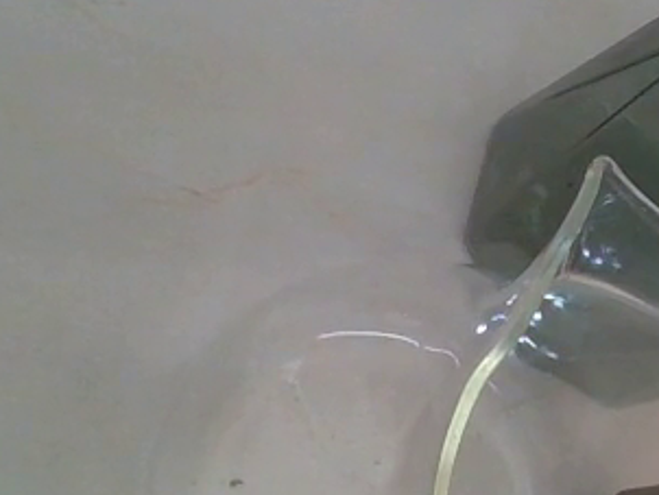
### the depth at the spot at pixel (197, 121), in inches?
Roughly 8 inches.

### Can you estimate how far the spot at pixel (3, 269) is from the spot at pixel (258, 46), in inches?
I get 3 inches.

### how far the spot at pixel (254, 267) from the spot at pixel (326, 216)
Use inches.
I get 1 inch.

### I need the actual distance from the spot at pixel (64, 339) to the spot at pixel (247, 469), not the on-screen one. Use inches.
It's about 2 inches.

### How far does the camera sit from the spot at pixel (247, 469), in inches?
Roughly 8 inches from the viewpoint.

